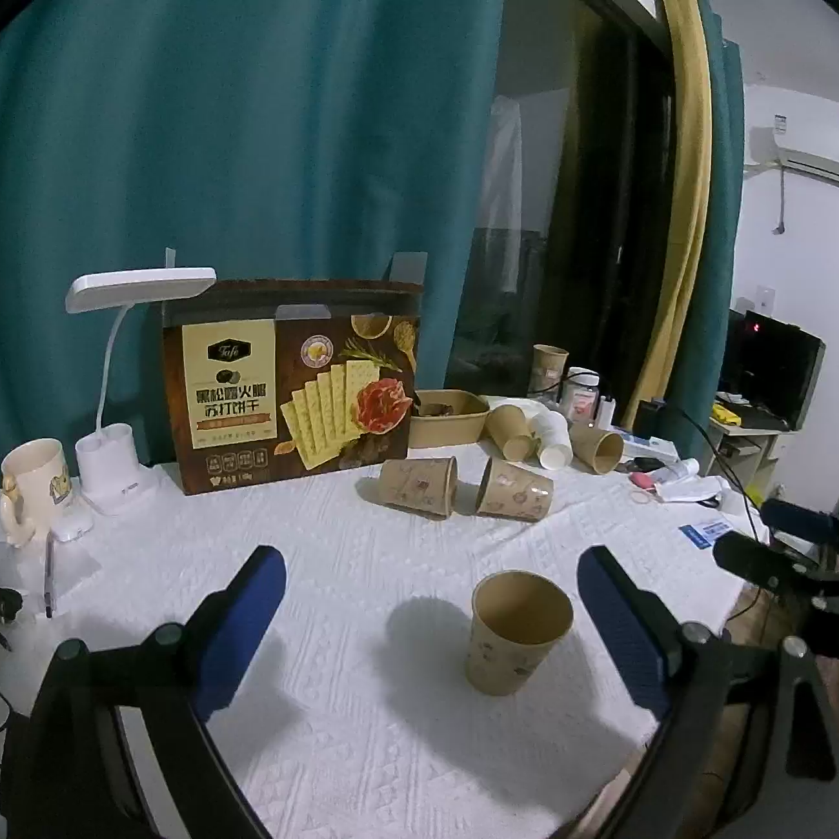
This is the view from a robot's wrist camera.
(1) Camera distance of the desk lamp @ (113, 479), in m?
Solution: I'd estimate 0.39 m.
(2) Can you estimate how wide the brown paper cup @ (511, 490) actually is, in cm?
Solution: Something like 6 cm.
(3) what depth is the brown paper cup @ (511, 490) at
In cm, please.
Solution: Around 46 cm.
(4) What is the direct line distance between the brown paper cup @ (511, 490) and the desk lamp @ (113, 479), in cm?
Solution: About 51 cm apart.
